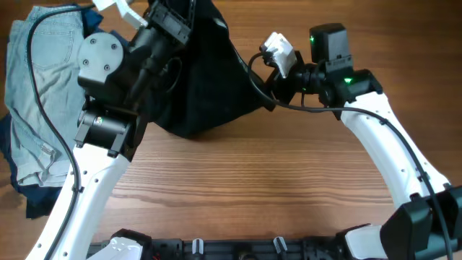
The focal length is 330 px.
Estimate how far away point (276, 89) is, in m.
0.65
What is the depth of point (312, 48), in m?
0.60
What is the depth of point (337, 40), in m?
0.56
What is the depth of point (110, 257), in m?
0.58
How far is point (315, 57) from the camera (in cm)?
59.7
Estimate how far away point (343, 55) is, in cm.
56.9
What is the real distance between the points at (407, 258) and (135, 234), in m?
0.52
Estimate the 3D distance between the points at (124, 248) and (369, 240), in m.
0.45
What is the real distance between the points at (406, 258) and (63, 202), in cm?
44.7
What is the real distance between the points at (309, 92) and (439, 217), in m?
0.31
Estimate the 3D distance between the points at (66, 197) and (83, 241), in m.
0.06
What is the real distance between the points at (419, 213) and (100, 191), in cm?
40.0
